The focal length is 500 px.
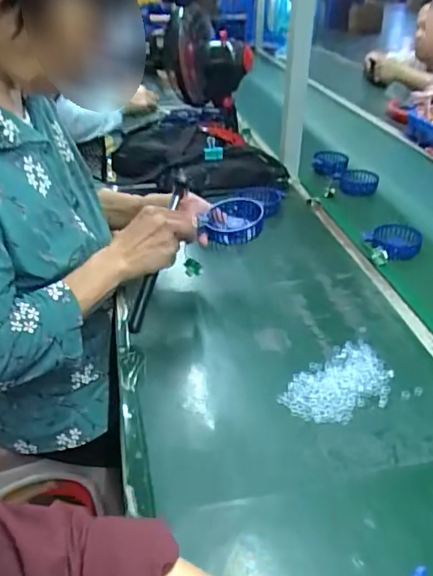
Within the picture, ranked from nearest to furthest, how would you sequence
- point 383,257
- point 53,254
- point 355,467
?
point 355,467 → point 53,254 → point 383,257

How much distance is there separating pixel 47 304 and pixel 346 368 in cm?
37.8

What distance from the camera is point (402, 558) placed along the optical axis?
16.79 inches

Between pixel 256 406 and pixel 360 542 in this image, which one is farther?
pixel 256 406

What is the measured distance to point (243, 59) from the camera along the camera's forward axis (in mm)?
1140

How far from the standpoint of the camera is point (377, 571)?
0.421 m

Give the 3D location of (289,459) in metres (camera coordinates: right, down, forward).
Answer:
(0.080, 0.188, 0.527)

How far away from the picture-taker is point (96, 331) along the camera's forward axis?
797mm

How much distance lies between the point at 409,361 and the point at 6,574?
0.533 metres

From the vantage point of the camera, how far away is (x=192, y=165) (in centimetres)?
112.4

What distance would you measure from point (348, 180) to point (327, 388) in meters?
0.689

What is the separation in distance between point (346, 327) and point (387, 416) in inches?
7.11

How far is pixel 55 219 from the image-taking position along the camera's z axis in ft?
2.235

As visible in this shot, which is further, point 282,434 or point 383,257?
point 383,257

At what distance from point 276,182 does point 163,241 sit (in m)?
0.507

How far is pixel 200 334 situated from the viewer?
725 mm

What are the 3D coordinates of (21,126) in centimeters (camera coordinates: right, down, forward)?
(-22.9, -18.7, 63.8)

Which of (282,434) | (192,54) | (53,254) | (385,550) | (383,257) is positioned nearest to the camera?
(385,550)

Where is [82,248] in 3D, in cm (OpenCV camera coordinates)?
(-18.4, -5.1, 71.3)

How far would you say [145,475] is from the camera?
1.661 ft

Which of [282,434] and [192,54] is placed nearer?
[282,434]

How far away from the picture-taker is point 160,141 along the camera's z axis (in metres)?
1.217

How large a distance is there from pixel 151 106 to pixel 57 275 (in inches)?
39.90
